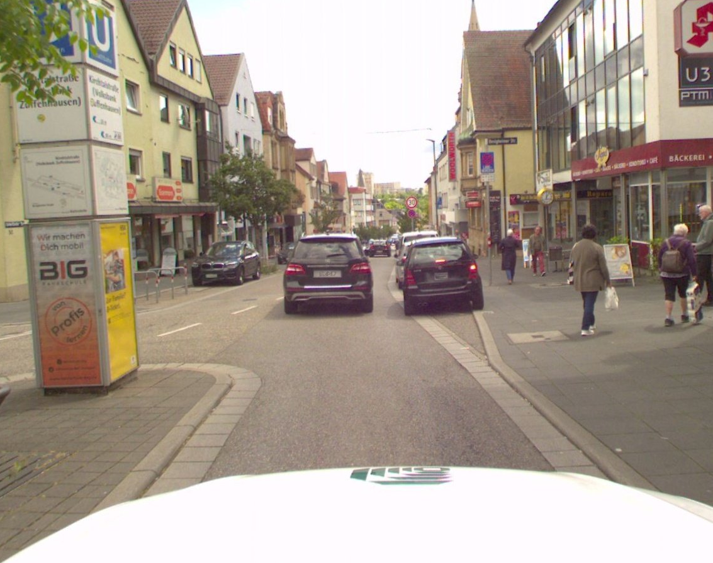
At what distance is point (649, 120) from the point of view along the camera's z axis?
17.6 m

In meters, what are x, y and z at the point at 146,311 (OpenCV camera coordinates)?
(-5.29, 0.69, 15.93)

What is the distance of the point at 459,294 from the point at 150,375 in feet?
22.5

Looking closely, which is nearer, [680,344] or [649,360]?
[649,360]

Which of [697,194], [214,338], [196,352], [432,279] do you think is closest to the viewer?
[196,352]

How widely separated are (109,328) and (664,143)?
46.4ft

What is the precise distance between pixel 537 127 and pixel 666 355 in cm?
2675

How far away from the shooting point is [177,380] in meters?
6.86

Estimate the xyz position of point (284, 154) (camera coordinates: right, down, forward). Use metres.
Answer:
(-6.48, -11.54, 55.50)

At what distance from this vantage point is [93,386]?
6.47 metres

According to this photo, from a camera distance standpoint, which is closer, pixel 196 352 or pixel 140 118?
pixel 196 352

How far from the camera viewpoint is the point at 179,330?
1141cm

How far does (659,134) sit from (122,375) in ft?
52.7

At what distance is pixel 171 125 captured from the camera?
29.8 metres

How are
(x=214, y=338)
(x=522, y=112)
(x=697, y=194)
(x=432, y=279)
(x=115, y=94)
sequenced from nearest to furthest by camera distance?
(x=115, y=94) < (x=214, y=338) < (x=432, y=279) < (x=697, y=194) < (x=522, y=112)

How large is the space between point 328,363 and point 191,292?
1435 centimetres

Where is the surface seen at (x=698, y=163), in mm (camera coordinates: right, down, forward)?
(8854, -3008, 15114)

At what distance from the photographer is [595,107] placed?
22.2m

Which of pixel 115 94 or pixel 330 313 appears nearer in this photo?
pixel 115 94

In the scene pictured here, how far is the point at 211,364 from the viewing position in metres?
7.73

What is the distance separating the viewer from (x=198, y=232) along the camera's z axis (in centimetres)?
3341

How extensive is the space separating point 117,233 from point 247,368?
2149 millimetres

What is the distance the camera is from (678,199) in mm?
17993
